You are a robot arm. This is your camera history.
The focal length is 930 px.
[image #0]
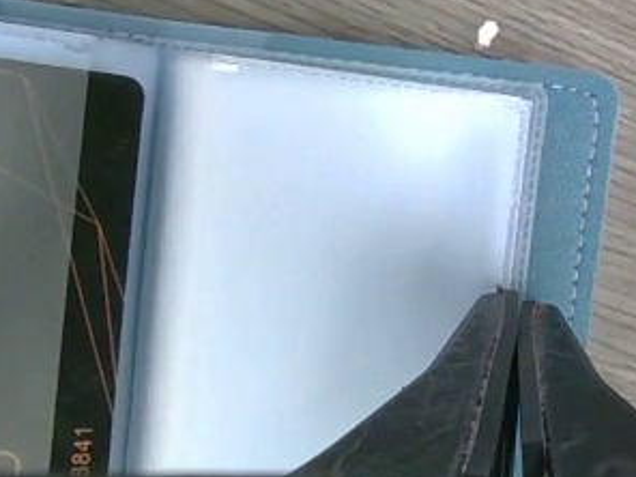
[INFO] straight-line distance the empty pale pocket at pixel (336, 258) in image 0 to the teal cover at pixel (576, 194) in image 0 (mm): 48
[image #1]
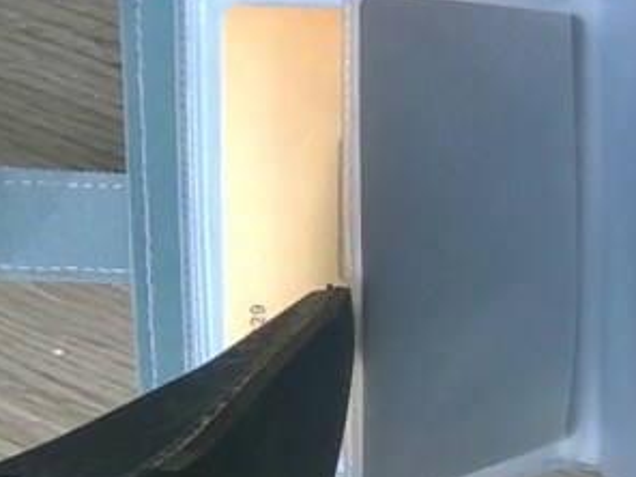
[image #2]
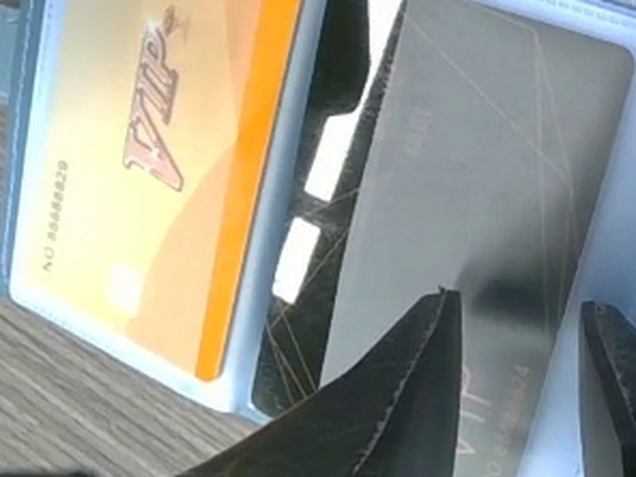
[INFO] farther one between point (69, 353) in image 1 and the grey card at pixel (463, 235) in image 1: point (69, 353) in image 1
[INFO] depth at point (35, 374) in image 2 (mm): 238
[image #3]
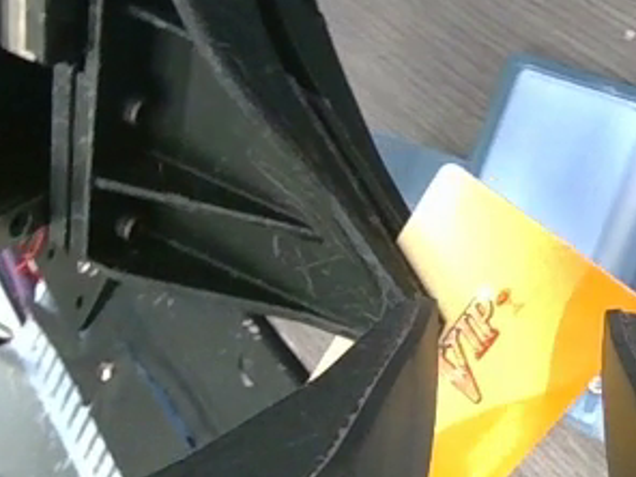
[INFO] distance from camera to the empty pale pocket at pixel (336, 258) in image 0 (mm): 167
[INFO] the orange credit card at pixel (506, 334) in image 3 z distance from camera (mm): 198
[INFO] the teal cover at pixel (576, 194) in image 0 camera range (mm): 173
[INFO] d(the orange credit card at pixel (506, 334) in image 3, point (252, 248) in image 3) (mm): 60
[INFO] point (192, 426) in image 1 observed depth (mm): 98
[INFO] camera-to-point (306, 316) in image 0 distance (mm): 168
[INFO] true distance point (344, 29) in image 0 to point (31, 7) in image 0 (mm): 50
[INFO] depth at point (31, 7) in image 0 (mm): 161
